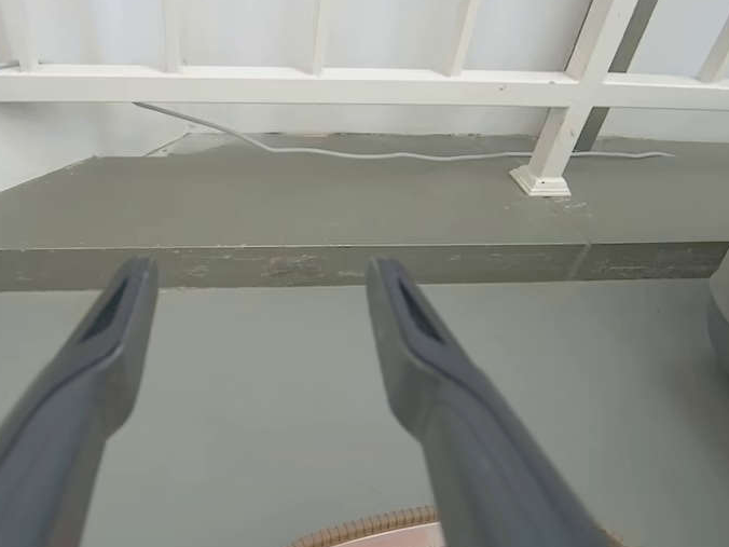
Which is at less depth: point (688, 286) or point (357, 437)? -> Point (357, 437).
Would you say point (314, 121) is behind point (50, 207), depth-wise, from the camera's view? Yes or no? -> Yes.
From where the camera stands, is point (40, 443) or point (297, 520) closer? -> Point (40, 443).
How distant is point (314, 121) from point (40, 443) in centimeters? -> 96.6 centimetres.
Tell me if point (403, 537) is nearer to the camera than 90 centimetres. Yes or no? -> Yes.
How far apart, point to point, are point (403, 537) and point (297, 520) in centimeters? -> 15.6 centimetres.
